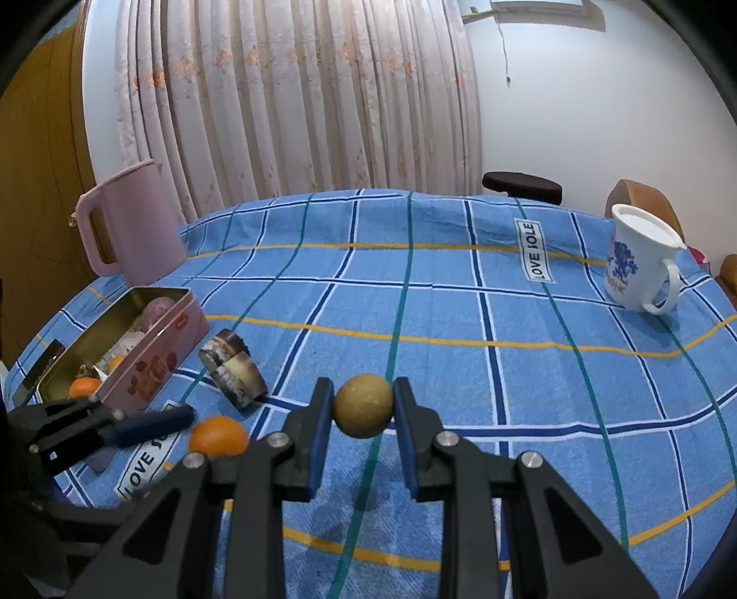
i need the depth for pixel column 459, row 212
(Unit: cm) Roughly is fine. 32 cm
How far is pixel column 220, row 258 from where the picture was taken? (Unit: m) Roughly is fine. 0.42 m
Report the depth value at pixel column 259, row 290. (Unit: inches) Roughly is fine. 12 in
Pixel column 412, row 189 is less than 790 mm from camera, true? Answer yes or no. no
